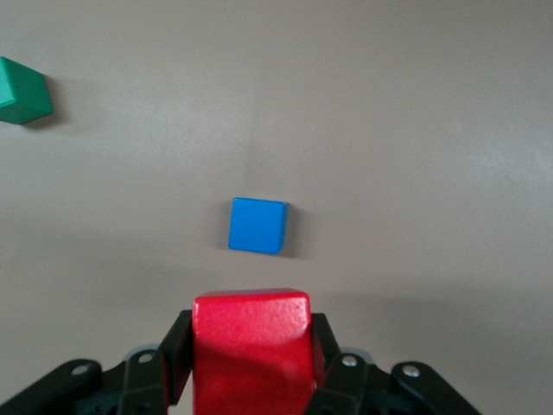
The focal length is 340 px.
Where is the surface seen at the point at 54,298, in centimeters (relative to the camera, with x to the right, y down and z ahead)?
(-26.9, 10.8, 39.8)

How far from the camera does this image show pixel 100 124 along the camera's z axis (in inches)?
15.02

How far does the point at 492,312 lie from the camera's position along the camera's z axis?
0.335 metres

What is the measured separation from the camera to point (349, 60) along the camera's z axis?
344 millimetres

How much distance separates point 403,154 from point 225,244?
0.210 meters

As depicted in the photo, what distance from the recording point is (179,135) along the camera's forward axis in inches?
14.57

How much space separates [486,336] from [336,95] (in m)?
0.290

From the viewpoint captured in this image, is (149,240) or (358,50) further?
(149,240)

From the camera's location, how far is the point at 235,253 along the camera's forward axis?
367 mm

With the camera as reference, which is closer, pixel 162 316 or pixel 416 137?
pixel 416 137

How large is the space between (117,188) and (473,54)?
0.403 m

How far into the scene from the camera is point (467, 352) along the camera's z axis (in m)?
0.340

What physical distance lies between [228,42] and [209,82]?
0.154 feet

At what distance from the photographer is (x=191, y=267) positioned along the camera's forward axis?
14.73 inches

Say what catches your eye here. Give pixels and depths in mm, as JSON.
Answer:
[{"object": "red block", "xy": [251, 350], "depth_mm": 137}, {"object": "blue block", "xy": [258, 225], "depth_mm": 310}]

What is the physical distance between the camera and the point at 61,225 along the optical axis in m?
0.393

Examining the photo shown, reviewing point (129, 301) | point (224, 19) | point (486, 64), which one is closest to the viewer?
point (486, 64)

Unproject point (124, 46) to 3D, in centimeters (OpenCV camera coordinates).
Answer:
(-17.4, -18.4, 37.4)
